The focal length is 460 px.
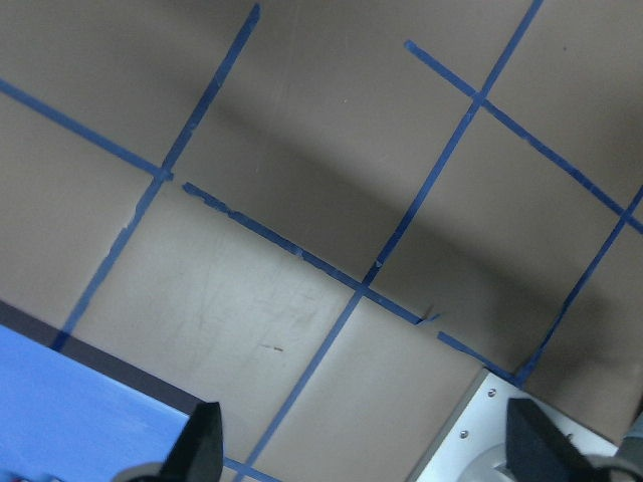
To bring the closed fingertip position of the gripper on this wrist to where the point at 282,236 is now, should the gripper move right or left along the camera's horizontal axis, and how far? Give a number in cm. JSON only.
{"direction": "left", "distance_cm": 5.6}

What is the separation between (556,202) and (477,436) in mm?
282

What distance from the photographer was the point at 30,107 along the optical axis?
410 millimetres

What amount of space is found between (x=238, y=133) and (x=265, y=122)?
29 mm

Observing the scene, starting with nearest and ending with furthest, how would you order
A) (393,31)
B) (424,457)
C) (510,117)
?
(393,31)
(510,117)
(424,457)

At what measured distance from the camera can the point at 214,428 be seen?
5.32 inches

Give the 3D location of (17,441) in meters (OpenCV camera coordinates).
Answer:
(-0.292, 0.191, 0.437)

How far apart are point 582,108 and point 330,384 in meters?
0.414

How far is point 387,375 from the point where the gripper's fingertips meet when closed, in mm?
376

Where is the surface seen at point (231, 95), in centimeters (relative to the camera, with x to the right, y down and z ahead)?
(-9.0, -13.8, 44.5)

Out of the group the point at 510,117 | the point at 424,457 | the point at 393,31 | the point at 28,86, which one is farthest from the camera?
the point at 424,457

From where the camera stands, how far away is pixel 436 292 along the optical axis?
0.517 meters

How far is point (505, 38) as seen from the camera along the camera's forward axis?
1.601 ft

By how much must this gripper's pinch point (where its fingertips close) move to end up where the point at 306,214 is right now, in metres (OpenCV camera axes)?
(-0.031, -0.085, 0.318)

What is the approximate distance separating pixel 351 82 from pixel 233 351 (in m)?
0.300

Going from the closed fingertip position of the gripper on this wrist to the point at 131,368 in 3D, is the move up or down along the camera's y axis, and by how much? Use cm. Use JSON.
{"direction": "down", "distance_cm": 6.8}

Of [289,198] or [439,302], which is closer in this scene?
[289,198]

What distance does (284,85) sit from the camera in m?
0.453

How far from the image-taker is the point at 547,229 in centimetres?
53.0

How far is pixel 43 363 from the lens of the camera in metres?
0.437

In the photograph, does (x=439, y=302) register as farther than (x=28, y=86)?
Yes

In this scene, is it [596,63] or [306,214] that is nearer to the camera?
[306,214]

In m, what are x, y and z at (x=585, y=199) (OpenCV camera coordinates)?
(0.298, -0.047, 0.533)

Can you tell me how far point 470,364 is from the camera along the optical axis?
1.765ft

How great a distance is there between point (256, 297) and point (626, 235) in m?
0.440

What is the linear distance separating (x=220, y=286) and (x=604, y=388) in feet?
1.600

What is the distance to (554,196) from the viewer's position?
0.525 m
